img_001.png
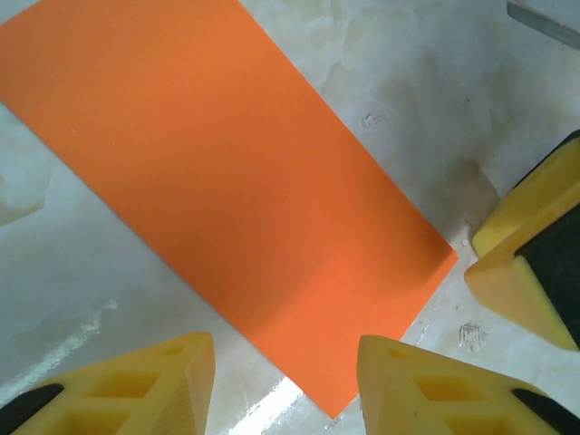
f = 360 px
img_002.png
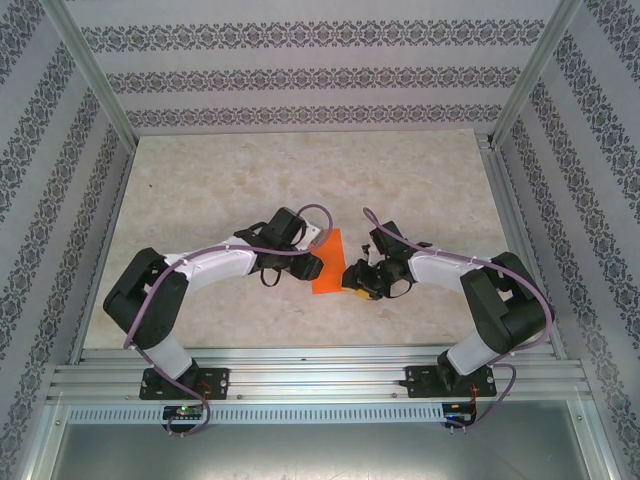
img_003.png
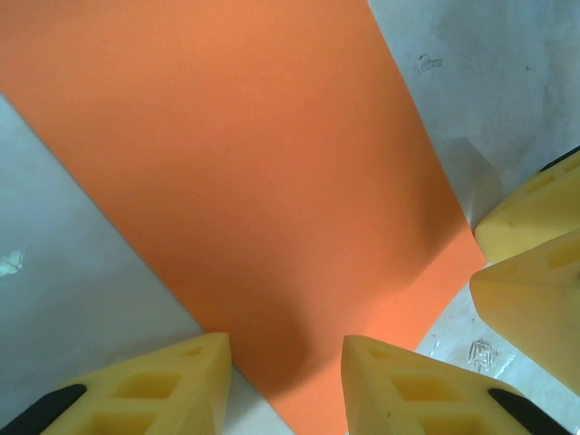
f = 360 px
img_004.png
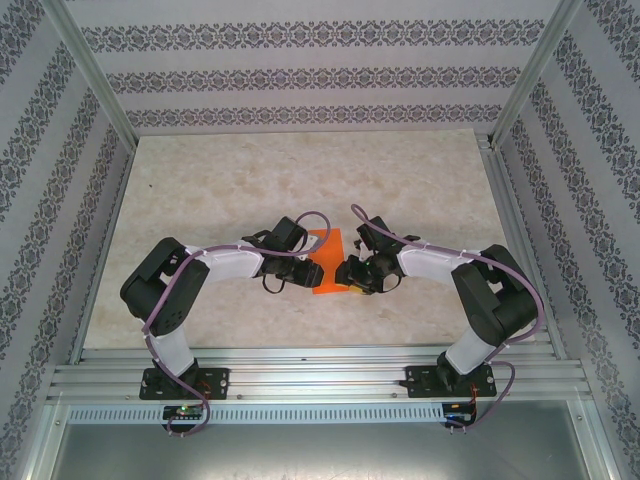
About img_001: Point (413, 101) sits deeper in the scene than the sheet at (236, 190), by 2.8 centimeters.
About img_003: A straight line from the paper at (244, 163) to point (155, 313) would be 4.3 centimeters long.
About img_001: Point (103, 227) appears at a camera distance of 12.8 centimeters.
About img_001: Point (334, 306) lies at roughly 15.3 centimeters from the camera.
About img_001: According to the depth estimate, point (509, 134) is 18.9 centimeters from the camera.
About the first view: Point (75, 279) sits 12.4 centimeters from the camera.
